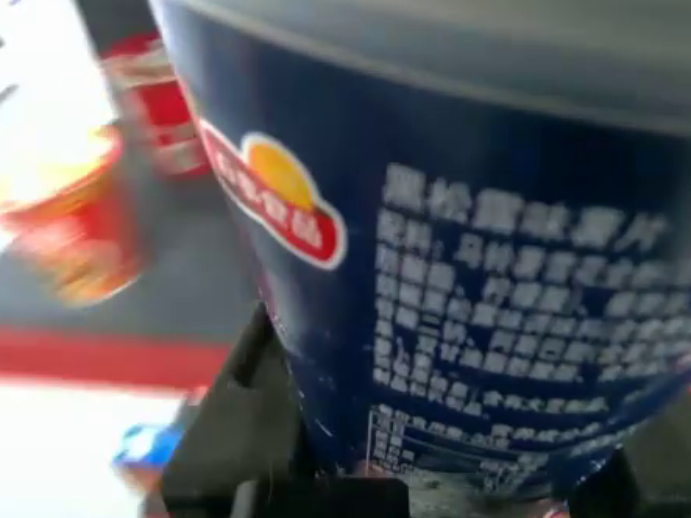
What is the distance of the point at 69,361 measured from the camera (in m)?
0.378

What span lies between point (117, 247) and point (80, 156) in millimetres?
63

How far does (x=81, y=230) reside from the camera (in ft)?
1.122

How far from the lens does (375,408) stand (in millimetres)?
62

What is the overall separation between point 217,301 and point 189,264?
0.048 meters

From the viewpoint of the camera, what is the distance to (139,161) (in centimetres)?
51.9

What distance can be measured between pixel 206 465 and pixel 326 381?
0.080 ft

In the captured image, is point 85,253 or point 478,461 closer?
point 478,461

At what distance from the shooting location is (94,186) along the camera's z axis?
0.331 m

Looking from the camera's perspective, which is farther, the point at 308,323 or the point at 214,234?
the point at 214,234

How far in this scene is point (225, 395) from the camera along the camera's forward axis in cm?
8.5

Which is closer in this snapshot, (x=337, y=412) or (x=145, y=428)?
(x=337, y=412)

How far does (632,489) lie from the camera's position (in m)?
0.068

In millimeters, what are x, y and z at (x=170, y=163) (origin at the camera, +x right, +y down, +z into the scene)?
(-164, -90, 490)

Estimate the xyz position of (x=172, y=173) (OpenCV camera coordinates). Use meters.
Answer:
(-0.167, -0.082, 0.502)

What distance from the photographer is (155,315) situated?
38.0 cm

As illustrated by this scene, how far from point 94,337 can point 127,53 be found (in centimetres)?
30.1

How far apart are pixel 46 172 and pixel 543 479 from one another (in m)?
0.349

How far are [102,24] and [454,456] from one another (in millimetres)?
582

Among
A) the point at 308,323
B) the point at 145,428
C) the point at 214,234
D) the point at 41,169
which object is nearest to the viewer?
the point at 308,323

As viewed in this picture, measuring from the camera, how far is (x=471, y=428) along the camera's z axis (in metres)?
0.059

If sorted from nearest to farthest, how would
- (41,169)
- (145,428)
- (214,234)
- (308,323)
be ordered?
1. (308,323)
2. (41,169)
3. (214,234)
4. (145,428)

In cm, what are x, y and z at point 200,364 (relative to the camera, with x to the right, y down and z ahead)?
(-10.4, 7.5, 37.0)
